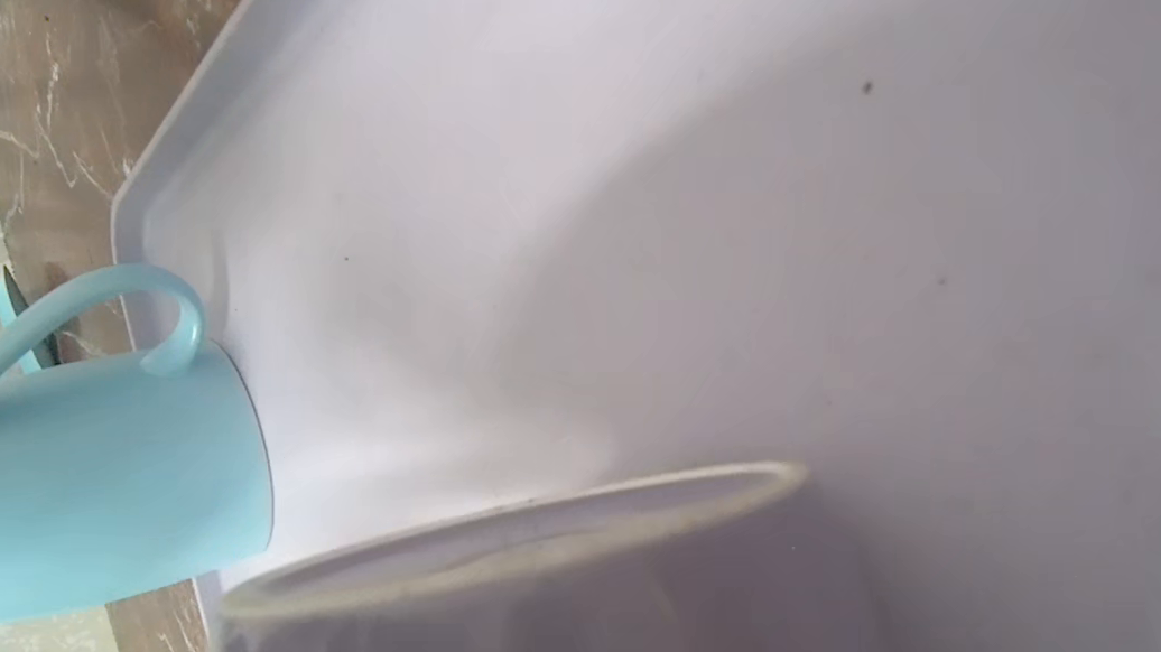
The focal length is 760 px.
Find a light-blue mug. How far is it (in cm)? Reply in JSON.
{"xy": [65, 487], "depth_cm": 23.6}
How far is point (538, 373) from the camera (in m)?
0.15
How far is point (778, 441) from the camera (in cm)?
11.3
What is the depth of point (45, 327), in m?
0.23
